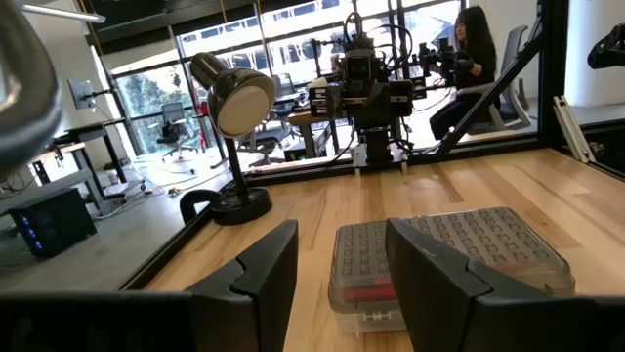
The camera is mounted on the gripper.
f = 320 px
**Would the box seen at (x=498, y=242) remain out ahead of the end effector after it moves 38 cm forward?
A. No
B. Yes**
A

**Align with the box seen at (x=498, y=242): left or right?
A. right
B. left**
A

